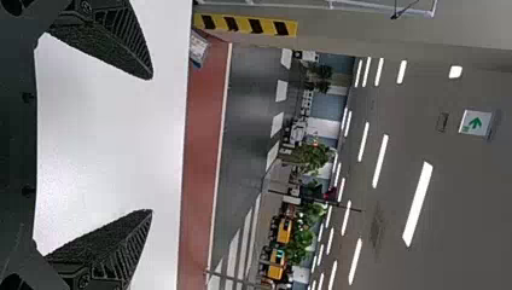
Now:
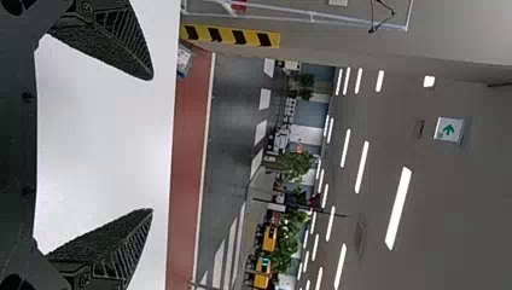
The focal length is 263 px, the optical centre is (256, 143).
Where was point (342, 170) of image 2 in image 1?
[359, 164]
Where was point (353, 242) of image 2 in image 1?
[369, 237]
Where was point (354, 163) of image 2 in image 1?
[372, 157]
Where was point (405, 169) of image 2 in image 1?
[426, 164]
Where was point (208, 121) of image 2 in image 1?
[224, 112]
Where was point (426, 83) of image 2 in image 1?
[452, 74]
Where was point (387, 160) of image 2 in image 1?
[407, 154]
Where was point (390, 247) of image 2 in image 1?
[408, 243]
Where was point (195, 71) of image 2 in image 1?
[210, 62]
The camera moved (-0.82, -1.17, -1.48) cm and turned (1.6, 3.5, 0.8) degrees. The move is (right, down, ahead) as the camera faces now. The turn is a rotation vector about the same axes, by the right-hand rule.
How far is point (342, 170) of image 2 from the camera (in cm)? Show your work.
Same point in image 1: (359, 164)
Lens distortion: small
Without the rotation = (359, 164) rotated by (-1.6, -3.5, -0.8) degrees = (341, 170)
Parallax in x = 341 − 342 = -1 px, too small to triangulate
Depth by eye ≈ 838.5 cm
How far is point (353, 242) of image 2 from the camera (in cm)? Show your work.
Same point in image 1: (369, 237)
Lens distortion: small
Without the rotation = (369, 237) rotated by (-1.6, -3.5, -0.8) degrees = (353, 242)
Parallax in x = 353 − 353 = 0 px, too small to triangulate
Depth by eye ≈ 586.9 cm
